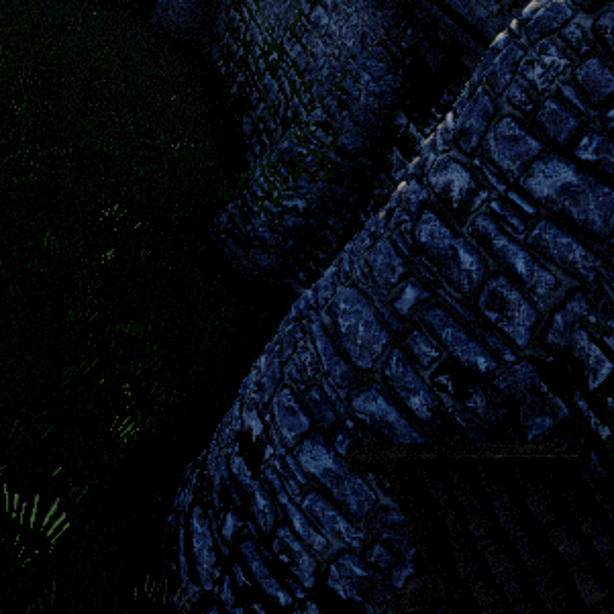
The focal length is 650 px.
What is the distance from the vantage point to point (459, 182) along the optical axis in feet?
21.1

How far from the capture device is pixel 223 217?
15.7 m

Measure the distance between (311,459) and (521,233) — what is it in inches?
143

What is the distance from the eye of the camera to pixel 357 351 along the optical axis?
7.52 m

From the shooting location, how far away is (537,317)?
622 cm

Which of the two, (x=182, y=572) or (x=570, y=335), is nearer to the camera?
(x=570, y=335)

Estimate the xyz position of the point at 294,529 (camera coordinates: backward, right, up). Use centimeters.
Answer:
(-836, -15, -250)

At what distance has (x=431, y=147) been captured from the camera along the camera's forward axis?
7.06 metres

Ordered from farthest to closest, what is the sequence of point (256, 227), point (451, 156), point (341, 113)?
point (256, 227), point (341, 113), point (451, 156)

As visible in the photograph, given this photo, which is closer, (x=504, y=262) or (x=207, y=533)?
(x=504, y=262)

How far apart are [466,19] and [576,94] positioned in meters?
6.31

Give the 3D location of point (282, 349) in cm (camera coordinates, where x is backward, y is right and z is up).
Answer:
(-846, -31, -46)

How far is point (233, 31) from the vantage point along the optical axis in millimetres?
21793

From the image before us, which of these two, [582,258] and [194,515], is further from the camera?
[194,515]

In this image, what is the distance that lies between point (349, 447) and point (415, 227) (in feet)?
7.63

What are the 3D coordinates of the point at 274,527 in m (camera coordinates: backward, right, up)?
(-8.70, -0.40, -2.58)

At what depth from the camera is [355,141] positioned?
45.6 feet

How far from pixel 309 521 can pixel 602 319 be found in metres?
4.23

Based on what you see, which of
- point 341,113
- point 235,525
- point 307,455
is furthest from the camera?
point 341,113

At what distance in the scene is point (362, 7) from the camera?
1487 cm

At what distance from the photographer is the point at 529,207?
5.99m

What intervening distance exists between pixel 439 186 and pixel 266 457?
4.06 meters

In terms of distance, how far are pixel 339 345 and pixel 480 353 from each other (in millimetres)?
1790
